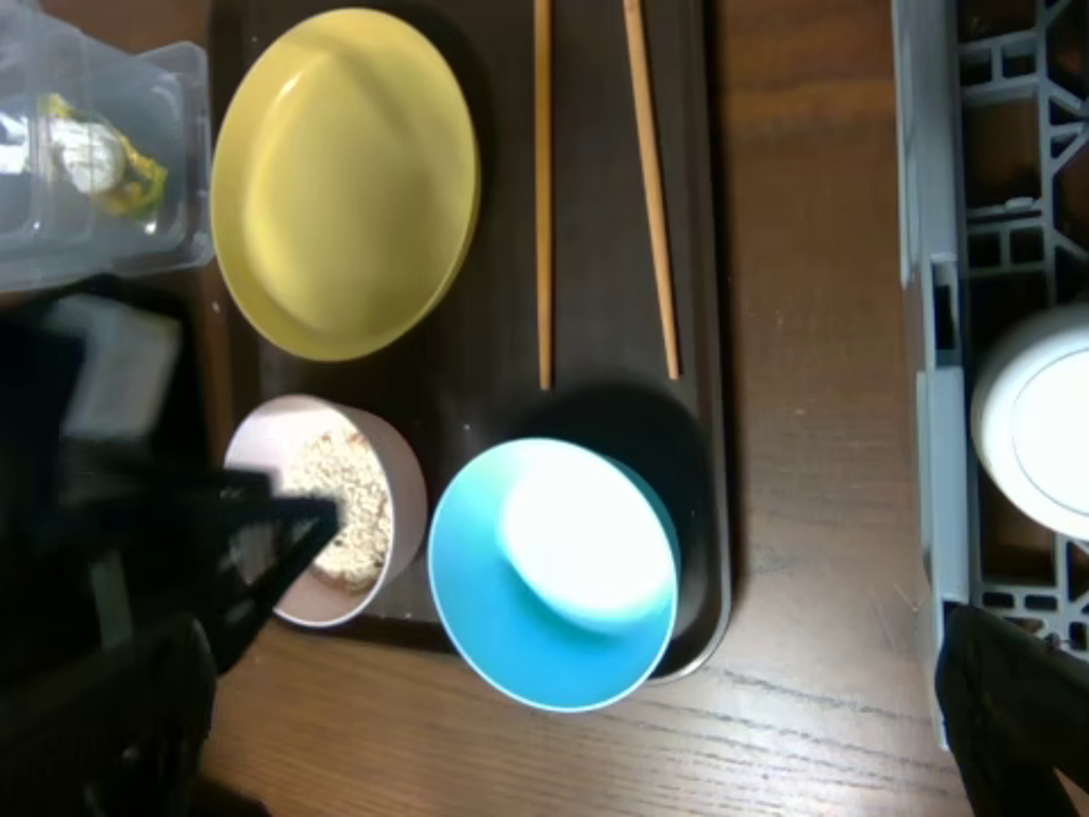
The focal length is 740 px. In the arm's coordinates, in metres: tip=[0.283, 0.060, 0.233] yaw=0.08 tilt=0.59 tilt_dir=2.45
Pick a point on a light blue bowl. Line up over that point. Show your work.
Light blue bowl: at (554, 548)
Where the gripper would land: (808, 472)
Error right in the image ≈ -0.119 m
Error up in the image ≈ -0.045 m
Image right, in the arm's axes = (cos(yaw), sin(yaw)) = (cos(0.08), sin(0.08)) = (0.997, 0.080)
Image up, in the arm's axes = (-sin(yaw), cos(yaw)) = (-0.080, 0.997)
Move = error right · image right + error up · image up = -0.119 · (0.997, 0.080) + (-0.045) · (-0.080, 0.997) = (-0.115, -0.054) m
Target = tip + move = (0.283, 0.060) + (-0.115, -0.054) = (0.168, 0.006) m
Distance to move = √((-0.115)² + (-0.054)²) = 0.127 m
Already lined up (within 0.02 m)? 0.127 ≥ 0.02, so no
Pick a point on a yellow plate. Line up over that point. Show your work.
Yellow plate: at (348, 173)
Where the gripper would land: (808, 472)
Error right in the image ≈ -0.243 m
Error up in the image ≈ 0.152 m
Image right, in the arm's axes = (cos(yaw), sin(yaw)) = (cos(0.08), sin(0.08)) = (0.997, 0.080)
Image up, in the arm's axes = (-sin(yaw), cos(yaw)) = (-0.080, 0.997)
Move = error right · image right + error up · image up = -0.243 · (0.997, 0.080) + 0.152 · (-0.080, 0.997) = (-0.254, 0.132) m
Target = tip + move = (0.283, 0.060) + (-0.254, 0.132) = (0.029, 0.192) m
Distance to move = √((-0.254)² + 0.132²) = 0.286 m
Already lined up (within 0.02 m)? 0.286 ≥ 0.02, so no
